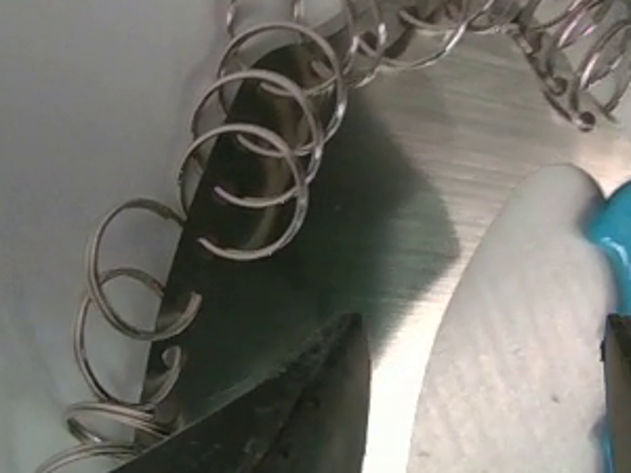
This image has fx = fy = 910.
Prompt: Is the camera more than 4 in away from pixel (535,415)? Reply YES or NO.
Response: YES

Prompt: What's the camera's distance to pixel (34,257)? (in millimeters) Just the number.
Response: 155

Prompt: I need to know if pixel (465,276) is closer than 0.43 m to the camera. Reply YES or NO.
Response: YES

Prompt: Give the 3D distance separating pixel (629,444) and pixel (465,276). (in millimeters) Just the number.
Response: 66

